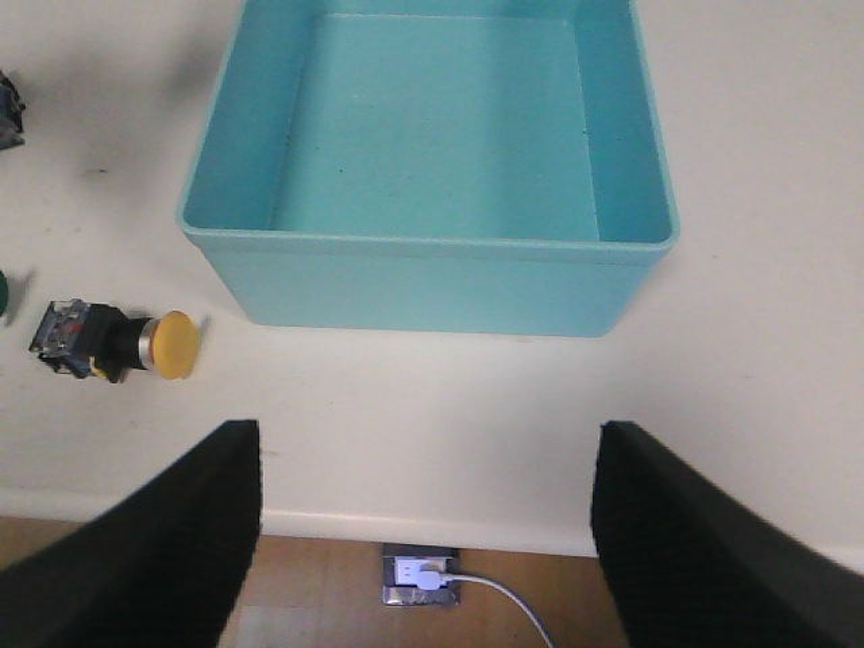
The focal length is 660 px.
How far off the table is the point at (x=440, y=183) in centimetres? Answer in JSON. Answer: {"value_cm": 0.0}
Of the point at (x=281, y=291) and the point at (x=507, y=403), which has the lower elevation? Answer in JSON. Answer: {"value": "point at (x=507, y=403)"}
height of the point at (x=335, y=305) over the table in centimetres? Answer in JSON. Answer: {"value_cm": 3.1}
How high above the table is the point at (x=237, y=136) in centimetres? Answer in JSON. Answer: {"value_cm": 6.8}
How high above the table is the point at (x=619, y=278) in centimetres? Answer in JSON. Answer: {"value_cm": 7.4}
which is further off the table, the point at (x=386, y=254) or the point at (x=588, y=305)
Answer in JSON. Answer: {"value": "point at (x=386, y=254)"}
